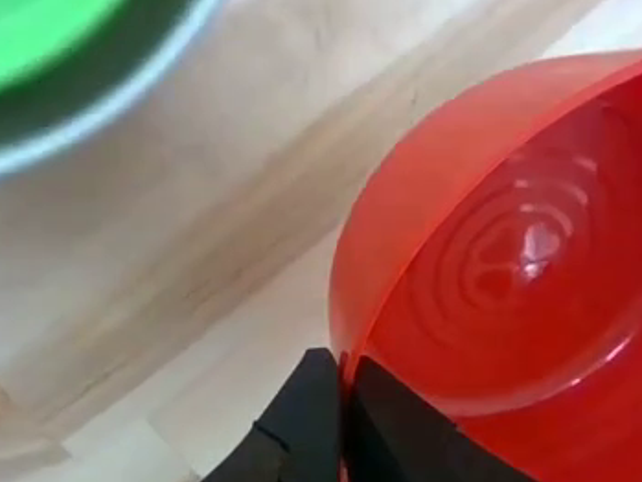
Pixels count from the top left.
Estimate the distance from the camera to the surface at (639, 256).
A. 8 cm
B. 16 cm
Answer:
B
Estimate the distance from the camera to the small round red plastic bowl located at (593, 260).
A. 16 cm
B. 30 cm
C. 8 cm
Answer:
A
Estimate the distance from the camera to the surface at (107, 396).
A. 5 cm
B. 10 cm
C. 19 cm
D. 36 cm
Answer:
C
